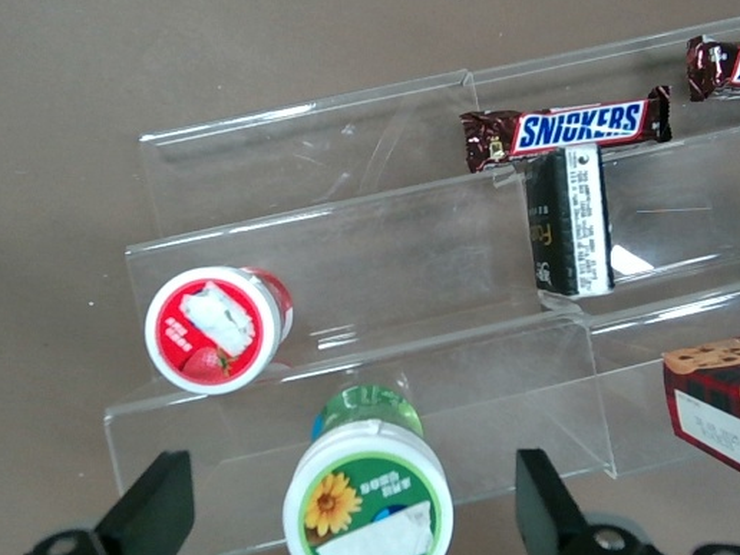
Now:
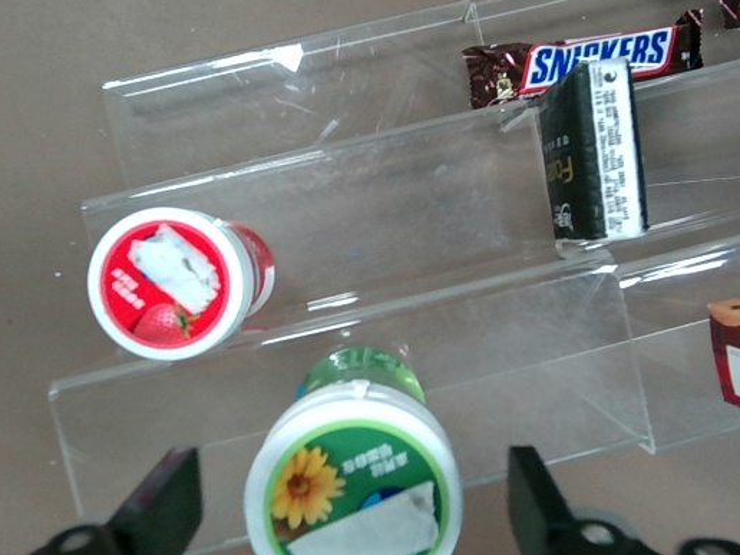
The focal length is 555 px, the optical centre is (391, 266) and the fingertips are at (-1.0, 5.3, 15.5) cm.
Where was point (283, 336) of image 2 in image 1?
[303, 373]
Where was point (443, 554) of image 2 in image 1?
out of view
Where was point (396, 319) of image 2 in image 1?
[400, 361]
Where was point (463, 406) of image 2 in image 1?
[455, 436]
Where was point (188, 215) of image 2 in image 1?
[230, 275]
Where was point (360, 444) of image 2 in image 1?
[374, 470]
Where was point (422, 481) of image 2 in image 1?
[421, 500]
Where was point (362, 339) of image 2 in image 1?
[369, 376]
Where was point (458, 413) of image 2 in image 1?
[449, 442]
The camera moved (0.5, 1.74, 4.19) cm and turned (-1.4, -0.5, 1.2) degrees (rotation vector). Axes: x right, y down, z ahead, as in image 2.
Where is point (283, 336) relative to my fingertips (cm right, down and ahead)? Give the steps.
Match in image 1: (303, 373)
Lens distortion: small
Corrected for the turn = (303, 373) rotated by (1.4, 0.5, -1.2) degrees = (310, 361)
Disparity in x = 310 − 283 = 27 px
Pixels from centre = 310 − 391 = -81 px
Depth = (focal length × move right − pixels from centre × move ahead) ÷ disparity = (555 × 0.5 − (-81) × 4.19) ÷ 27 = (277.5 − (-339.39)) ÷ 27 = 616.89 ÷ 27 = 22.8 cm
Right of the camera = (x − centre x) × depth ÷ focal length = (283 − 391) × 22.8 ÷ 555 = -4.4 cm
Down from the camera = (y − centre y) × depth ÷ focal length = (336 − 266) × 22.8 ÷ 555 = 2.9 cm
Offset = (right, down, depth) − fingertips = (-4.4, 2.9, 22.8) − (-1.0, 5.3, 15.5) = (-3.4, -2.4, 7.3) cm
Would closing now pinch that exact spot? no
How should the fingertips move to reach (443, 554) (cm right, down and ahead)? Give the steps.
Match in image 1: out of view, so can't triangulate
Depth by eye ≈ 13.9 cm
Right of the camera = (x − centre x) × depth ÷ focal length = (443 − 391) × 13.9 ÷ 555 = 1.3 cm
Down from the camera = (y − centre y) × depth ÷ focal length = (554 − 266) × 13.9 ÷ 555 = 7.2 cm
Offset = (right, down, depth) − fingertips = (1.3, 7.2, 13.9) − (-1.0, 5.3, 15.5) = (2.3, 1.9, -1.6) cm
Would closing now pinch that exact spot? maybe
